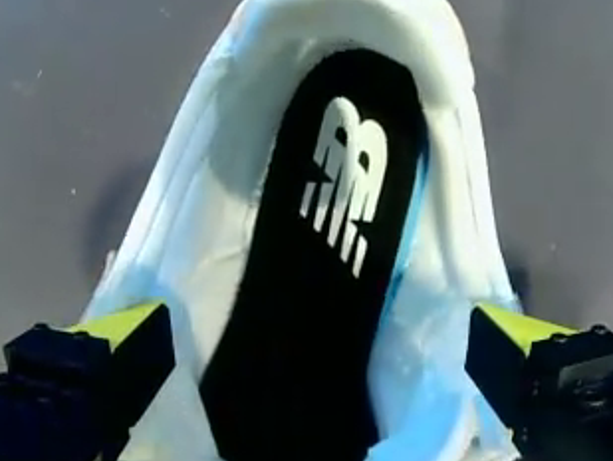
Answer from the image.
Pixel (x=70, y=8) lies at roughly 17.6 cm from the camera.
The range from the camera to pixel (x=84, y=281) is 19.3 cm.
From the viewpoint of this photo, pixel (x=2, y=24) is 17.5 cm away.
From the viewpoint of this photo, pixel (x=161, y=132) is 18.6 cm away.
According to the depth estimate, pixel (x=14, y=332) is 19.7 cm from the camera.
